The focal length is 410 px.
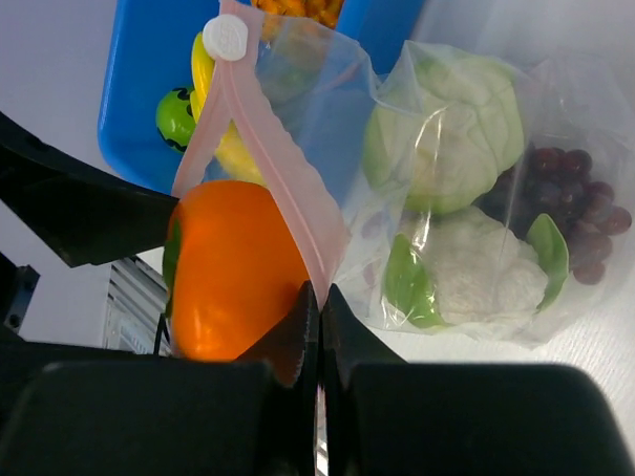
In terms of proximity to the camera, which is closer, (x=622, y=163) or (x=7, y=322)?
(x=7, y=322)

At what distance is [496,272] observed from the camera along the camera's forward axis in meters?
0.248

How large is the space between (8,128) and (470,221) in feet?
0.786

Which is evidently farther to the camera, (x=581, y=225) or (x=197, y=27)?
(x=197, y=27)

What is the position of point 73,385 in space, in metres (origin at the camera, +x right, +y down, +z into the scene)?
(-0.020, 0.012, 0.033)

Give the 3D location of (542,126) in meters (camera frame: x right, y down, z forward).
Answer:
(0.170, -0.085, 0.306)

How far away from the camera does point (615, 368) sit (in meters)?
0.301

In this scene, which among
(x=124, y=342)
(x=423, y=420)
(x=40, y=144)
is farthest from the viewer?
(x=124, y=342)

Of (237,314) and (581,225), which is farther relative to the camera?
(581,225)

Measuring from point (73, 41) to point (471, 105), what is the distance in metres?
0.554

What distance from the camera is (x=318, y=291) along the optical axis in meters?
0.131

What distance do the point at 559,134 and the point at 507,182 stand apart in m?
0.060

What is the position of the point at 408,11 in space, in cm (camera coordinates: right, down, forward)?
(7.8, -19.4, 34.5)

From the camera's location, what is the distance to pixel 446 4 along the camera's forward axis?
35.1 centimetres

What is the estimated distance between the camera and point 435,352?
387 mm

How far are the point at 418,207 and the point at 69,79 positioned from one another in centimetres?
55.2

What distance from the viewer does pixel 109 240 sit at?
0.652ft

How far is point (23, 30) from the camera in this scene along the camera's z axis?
0.509 metres

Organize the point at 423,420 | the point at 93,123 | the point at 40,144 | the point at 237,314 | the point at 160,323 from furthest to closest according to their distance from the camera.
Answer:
1. the point at 160,323
2. the point at 93,123
3. the point at 40,144
4. the point at 237,314
5. the point at 423,420

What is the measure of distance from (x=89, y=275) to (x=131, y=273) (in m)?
0.082

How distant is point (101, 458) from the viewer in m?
0.030

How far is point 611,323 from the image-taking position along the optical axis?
30.0 centimetres
